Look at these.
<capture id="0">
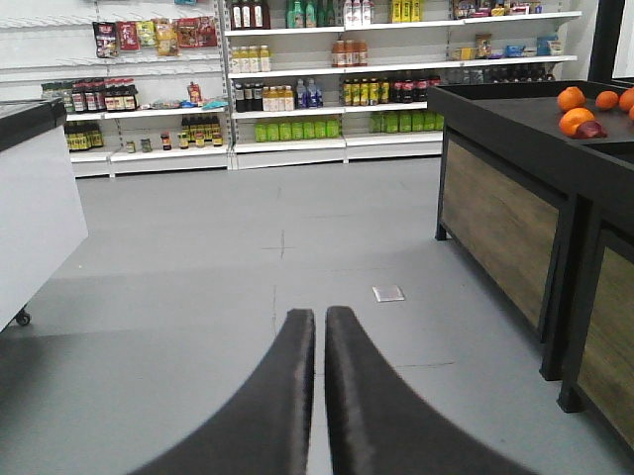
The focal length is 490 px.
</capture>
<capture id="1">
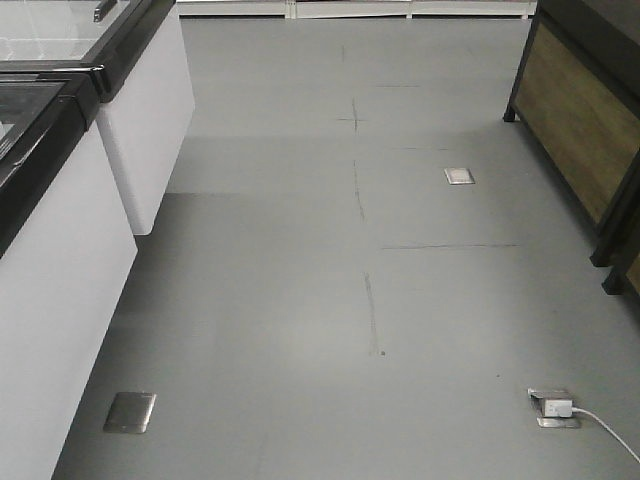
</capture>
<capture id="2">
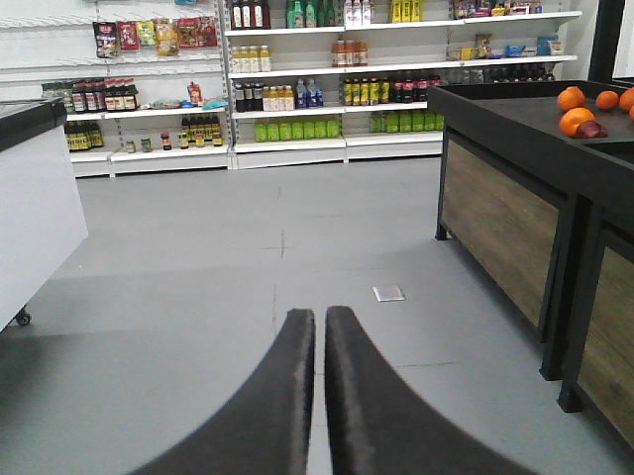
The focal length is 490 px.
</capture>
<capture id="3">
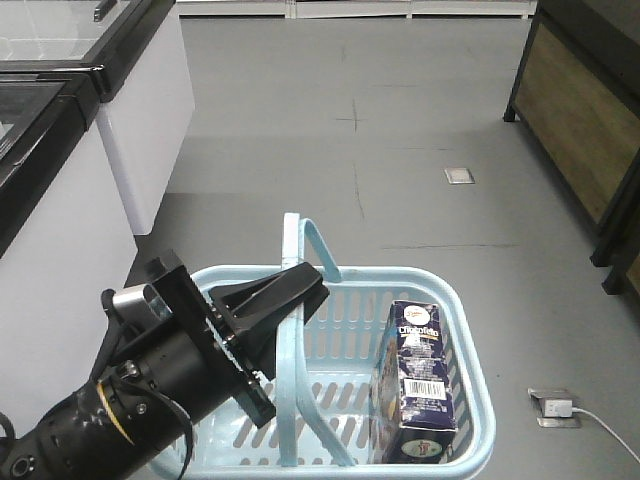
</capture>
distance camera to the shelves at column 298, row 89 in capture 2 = 388 centimetres
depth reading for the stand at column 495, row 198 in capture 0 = 176 centimetres
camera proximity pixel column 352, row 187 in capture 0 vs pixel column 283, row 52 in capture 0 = Pixel column 352, row 187 in capture 0
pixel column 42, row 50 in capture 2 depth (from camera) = 390 centimetres
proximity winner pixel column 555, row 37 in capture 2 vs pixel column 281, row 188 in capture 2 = Pixel column 281, row 188 in capture 2
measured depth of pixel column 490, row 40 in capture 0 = 405 centimetres
